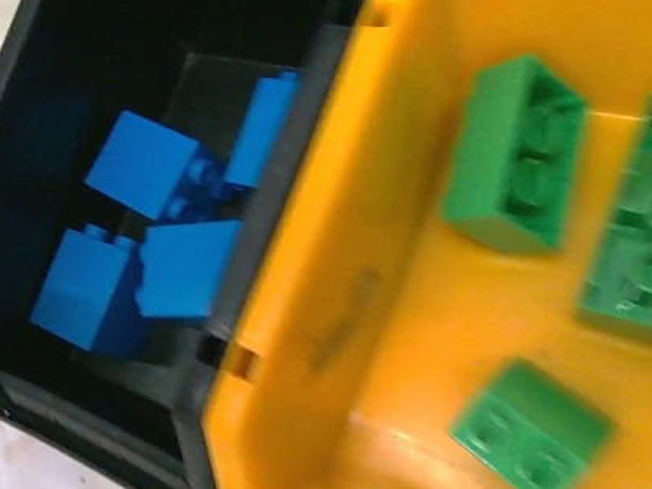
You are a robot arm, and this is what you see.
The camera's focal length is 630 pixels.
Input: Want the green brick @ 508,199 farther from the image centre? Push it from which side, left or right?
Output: Left.
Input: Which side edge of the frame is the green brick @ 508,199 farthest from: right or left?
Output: Left.
